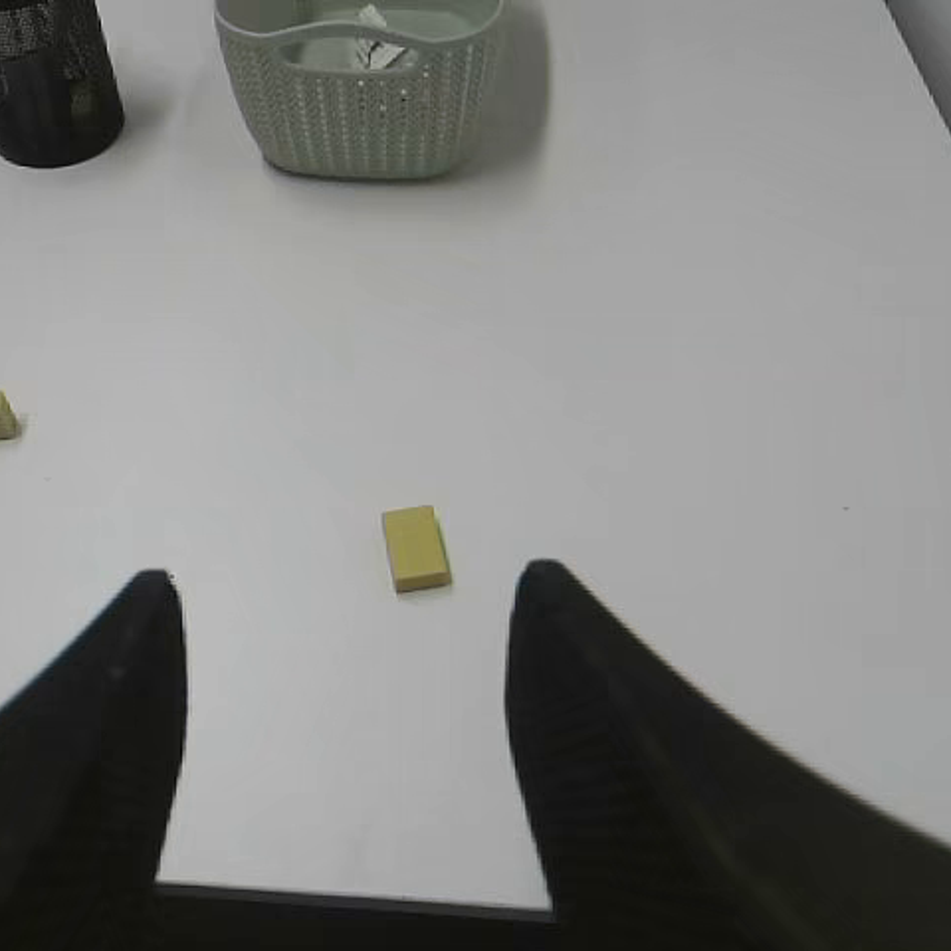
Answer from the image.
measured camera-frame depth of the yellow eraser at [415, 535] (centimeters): 37.7
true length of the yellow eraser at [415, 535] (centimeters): 3.1
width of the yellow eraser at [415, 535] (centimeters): 2.1
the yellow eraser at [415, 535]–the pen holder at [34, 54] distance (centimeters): 33.2
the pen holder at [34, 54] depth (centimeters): 50.9
